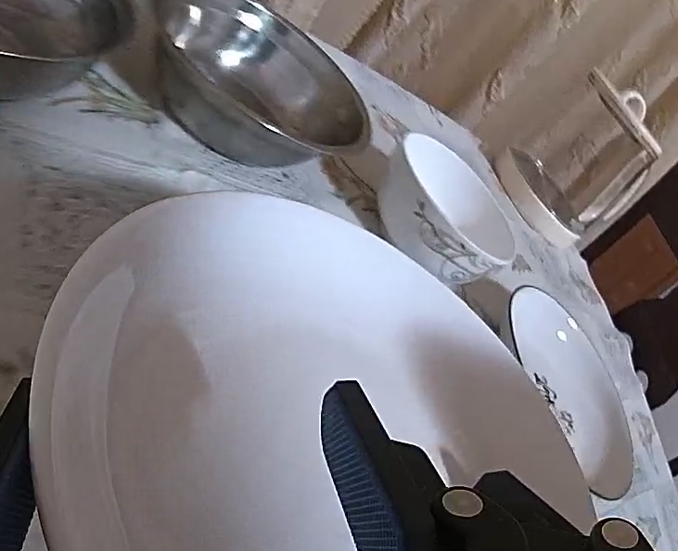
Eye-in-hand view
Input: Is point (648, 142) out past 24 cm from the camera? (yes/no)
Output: Yes.
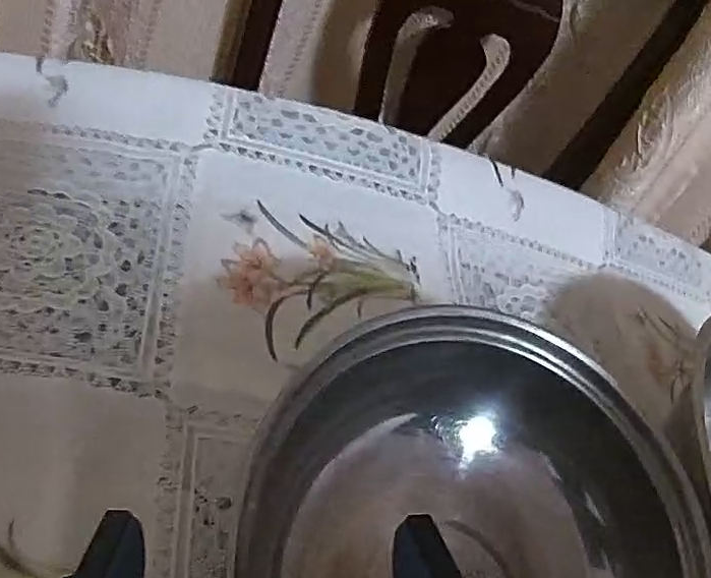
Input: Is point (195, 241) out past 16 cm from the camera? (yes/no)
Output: Yes.
